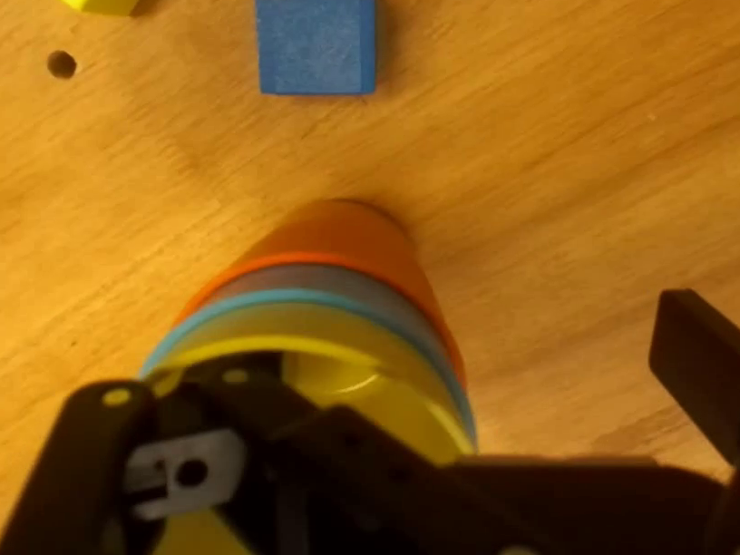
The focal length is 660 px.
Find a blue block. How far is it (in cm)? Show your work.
Location: (315, 22)
Edge pixels: (258, 41), (375, 41)
Span in pixels = 375 - 258 = 117 px
True span ≈ 3.4 cm
Distance from the camera = focal length * true span / span in pixels = 660 * 3.4 / 117 = 19.2 cm
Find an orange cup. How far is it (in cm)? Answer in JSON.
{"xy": [339, 232], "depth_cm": 19.5}
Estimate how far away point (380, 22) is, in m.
0.215
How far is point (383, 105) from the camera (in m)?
0.225
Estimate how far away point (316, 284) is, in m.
0.153
